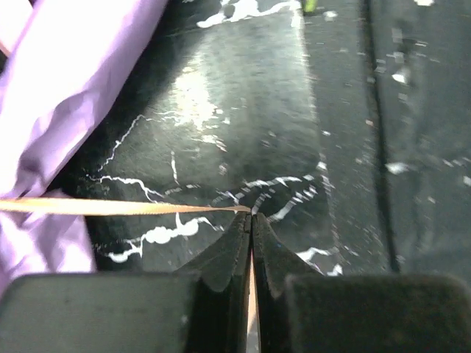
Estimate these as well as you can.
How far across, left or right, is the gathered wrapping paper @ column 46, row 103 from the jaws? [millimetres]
left by 68mm

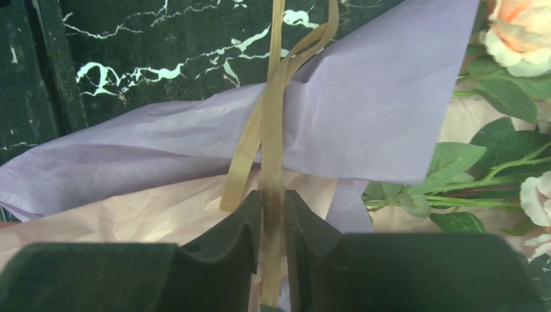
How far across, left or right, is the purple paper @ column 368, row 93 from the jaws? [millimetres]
right by 47mm

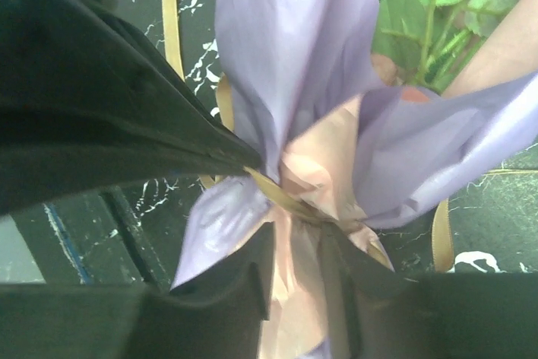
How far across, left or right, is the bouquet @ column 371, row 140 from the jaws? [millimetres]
right by 28mm

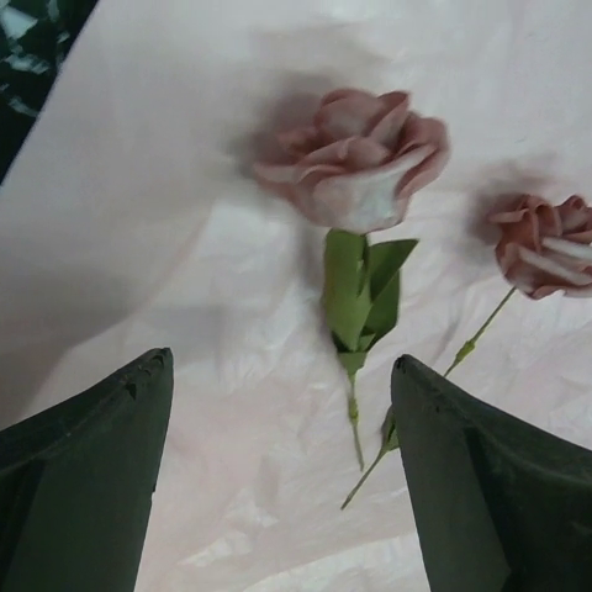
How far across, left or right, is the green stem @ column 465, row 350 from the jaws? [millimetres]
right by 89mm

